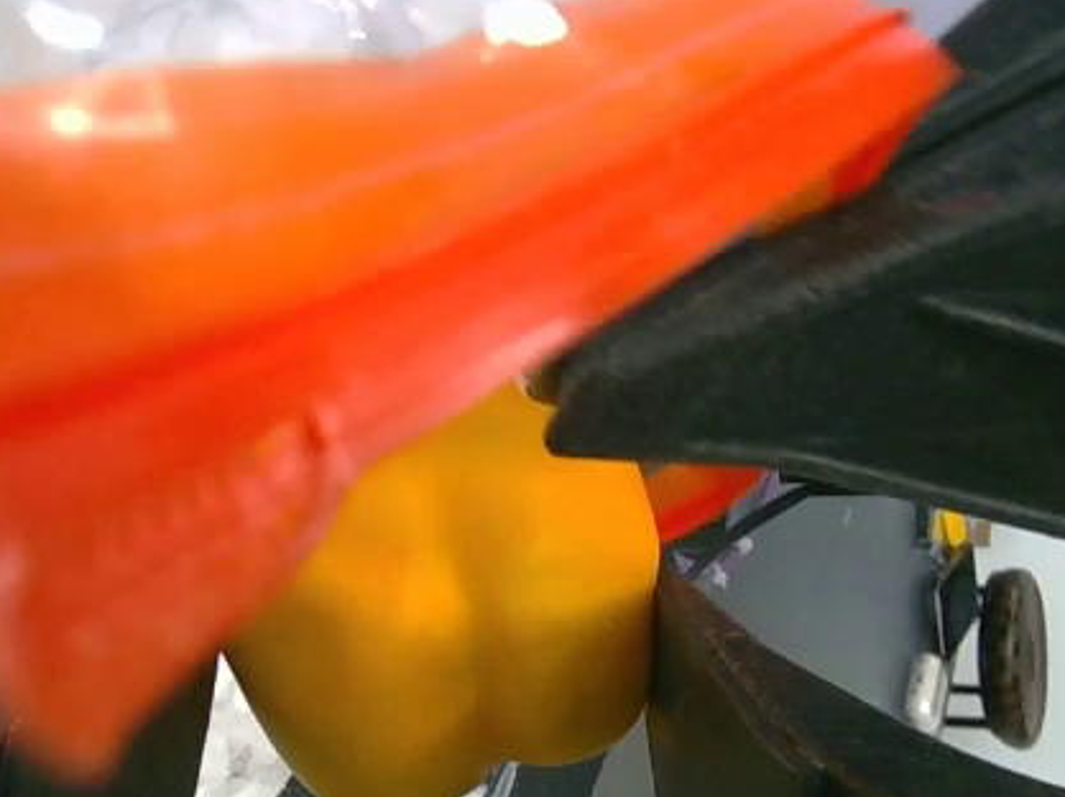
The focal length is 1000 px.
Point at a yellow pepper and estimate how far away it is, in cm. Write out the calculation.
Pixel: (463, 629)
Opposite edges: (271, 740), (649, 511)
Apparent size = sqrt((649 - 271)^2 + (740 - 511)^2) = 442 px
Actual size ≈ 5.7 cm
Depth = focal length * actual size / apparent size = 1000 * 5.7 / 442 = 12.9 cm
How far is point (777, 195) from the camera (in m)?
0.086
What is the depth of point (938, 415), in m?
0.108
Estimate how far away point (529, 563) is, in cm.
12.4
